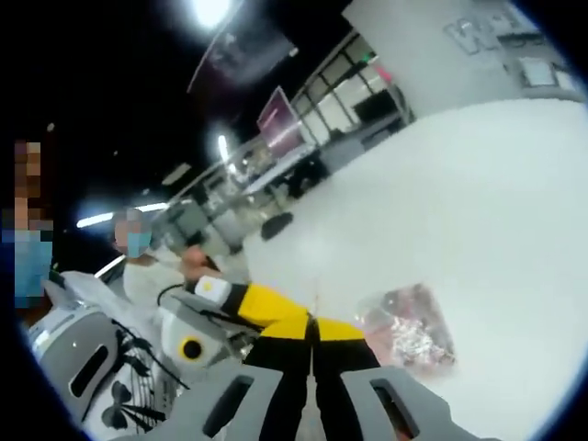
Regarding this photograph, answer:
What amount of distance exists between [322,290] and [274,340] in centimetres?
15.2

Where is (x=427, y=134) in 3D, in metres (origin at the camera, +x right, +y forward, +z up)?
(0.424, 0.534, 0.330)

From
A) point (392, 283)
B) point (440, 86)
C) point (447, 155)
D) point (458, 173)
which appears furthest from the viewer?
point (440, 86)

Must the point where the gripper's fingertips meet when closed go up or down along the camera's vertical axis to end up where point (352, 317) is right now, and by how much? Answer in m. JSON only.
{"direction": "down", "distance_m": 0.029}

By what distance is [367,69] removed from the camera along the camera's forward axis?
2.591m

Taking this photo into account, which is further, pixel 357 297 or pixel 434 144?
pixel 434 144

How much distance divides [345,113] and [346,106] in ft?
0.648

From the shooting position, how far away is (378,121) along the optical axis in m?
2.129

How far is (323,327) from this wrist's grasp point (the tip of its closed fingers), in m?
0.036

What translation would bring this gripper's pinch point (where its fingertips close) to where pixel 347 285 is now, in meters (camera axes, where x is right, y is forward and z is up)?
(0.034, 0.083, -0.009)

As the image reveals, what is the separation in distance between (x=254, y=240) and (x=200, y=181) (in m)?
4.195

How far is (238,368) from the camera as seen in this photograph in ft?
0.180

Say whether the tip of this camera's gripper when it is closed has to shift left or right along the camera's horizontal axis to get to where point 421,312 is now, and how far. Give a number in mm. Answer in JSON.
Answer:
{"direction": "right", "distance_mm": 80}

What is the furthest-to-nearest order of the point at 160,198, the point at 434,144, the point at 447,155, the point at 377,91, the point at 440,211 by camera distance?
1. the point at 160,198
2. the point at 377,91
3. the point at 434,144
4. the point at 447,155
5. the point at 440,211

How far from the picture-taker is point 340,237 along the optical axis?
31.0cm

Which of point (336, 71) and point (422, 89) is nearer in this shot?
point (422, 89)

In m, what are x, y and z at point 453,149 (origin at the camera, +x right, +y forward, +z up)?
(0.337, 0.329, 0.182)

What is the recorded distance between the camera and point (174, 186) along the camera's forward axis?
368.1 cm

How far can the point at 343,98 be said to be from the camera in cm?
352.6

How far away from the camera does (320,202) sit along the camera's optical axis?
0.525m

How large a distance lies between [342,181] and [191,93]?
0.889 meters

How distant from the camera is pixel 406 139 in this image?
620mm

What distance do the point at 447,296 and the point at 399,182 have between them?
0.935 feet

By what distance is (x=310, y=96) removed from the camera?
4084 millimetres

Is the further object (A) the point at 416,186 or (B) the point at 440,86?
(B) the point at 440,86

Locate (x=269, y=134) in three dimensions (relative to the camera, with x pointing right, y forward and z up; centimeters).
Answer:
(-17.0, 80.0, 42.3)

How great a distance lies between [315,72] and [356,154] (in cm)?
299.0
